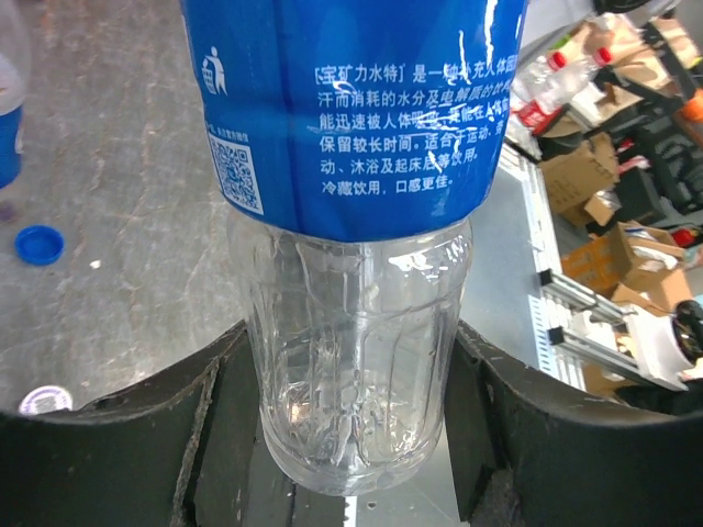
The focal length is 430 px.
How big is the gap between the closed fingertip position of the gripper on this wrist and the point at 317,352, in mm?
46

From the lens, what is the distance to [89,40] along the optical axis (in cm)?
43.8

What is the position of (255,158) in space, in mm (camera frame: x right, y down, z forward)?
(-17, -18, 72)

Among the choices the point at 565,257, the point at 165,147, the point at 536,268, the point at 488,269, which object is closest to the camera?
the point at 165,147

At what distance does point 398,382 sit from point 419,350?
1.1 centimetres

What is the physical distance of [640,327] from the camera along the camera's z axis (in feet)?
2.824

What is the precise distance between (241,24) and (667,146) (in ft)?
13.747

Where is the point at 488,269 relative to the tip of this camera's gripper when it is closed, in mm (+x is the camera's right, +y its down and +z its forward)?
(214, -12, 552)

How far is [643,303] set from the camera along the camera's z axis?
2398 mm

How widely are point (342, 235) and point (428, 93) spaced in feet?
0.090

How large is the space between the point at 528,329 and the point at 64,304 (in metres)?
0.633

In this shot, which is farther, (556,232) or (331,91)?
(556,232)

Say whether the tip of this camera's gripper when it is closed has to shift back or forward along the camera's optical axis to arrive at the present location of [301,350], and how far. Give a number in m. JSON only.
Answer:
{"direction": "back", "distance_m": 0.044}

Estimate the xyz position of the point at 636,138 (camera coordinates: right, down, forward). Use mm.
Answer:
(2251, -1018, 3445)

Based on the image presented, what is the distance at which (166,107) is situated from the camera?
0.462 metres

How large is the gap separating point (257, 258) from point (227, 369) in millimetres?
26

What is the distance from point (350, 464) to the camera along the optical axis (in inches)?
4.90

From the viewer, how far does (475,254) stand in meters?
0.697

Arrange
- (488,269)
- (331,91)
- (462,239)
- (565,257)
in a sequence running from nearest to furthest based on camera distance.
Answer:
1. (331,91)
2. (462,239)
3. (488,269)
4. (565,257)

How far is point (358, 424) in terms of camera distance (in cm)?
11.7

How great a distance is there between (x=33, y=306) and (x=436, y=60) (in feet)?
1.214

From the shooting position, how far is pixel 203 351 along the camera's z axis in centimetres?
10.7

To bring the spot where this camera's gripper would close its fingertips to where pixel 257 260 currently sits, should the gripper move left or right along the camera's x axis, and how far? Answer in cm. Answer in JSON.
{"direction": "left", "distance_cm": 1.9}

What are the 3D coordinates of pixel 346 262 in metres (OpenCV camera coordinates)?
(-0.002, 0.000, 0.085)

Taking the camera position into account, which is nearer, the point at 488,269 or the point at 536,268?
the point at 488,269

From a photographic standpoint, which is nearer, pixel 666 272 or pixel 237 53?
pixel 237 53

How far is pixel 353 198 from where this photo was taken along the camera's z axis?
7.1cm
